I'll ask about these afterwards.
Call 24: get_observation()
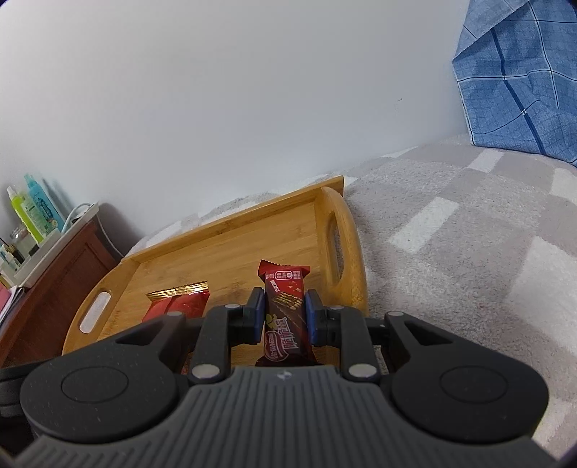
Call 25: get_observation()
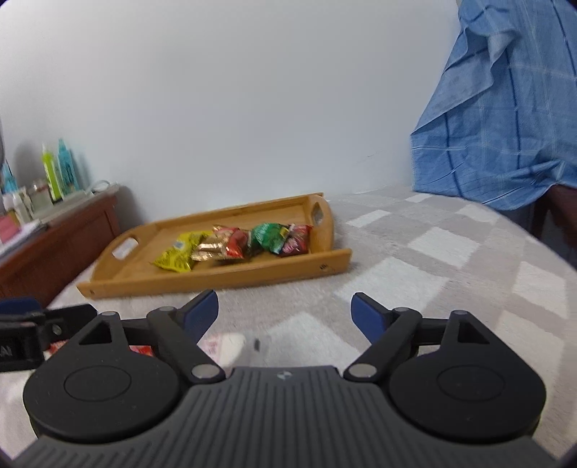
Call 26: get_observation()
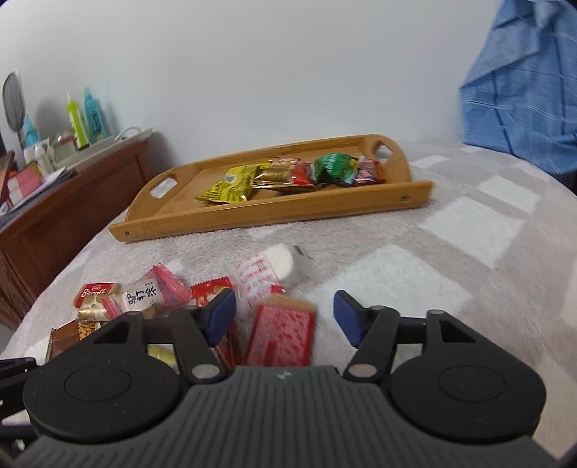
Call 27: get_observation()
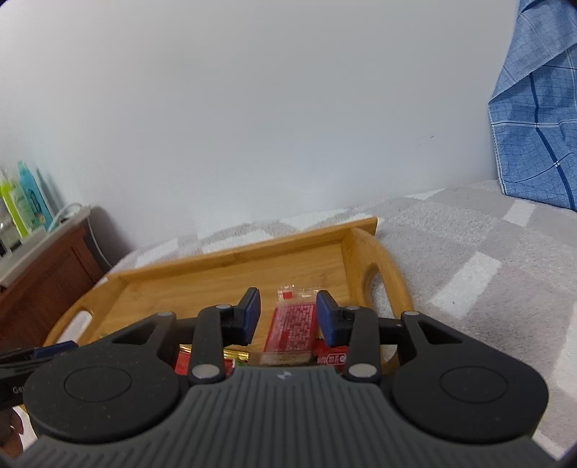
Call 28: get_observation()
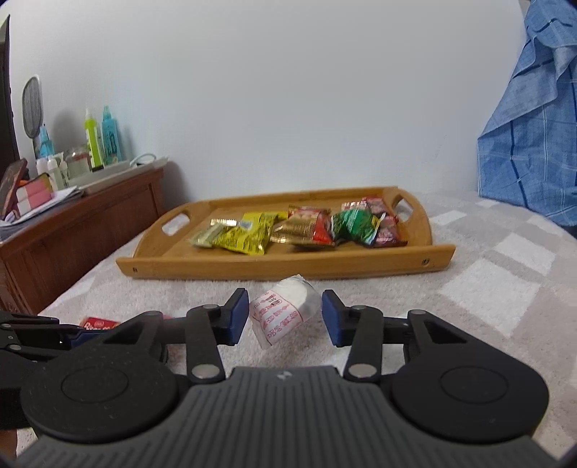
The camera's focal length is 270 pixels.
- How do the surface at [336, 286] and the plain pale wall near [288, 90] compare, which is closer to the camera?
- The surface at [336, 286]
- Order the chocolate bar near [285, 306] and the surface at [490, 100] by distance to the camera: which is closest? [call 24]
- The chocolate bar near [285, 306]
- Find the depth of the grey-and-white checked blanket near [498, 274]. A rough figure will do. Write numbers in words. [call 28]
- Twenty-one centimetres
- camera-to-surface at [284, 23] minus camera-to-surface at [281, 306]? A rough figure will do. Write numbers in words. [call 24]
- Twenty centimetres
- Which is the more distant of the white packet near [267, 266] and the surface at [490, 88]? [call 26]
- The surface at [490, 88]
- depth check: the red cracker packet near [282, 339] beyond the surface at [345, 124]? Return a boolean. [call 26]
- False
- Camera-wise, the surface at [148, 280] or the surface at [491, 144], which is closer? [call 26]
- The surface at [148, 280]
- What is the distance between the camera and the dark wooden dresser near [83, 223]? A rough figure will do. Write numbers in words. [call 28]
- Forty centimetres
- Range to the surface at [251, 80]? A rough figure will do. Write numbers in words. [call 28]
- Fifty-seven centimetres
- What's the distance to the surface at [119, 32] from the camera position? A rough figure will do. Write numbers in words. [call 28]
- Fifty-six centimetres
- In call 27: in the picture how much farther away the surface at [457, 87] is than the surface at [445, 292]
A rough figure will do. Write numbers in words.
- Thirteen centimetres
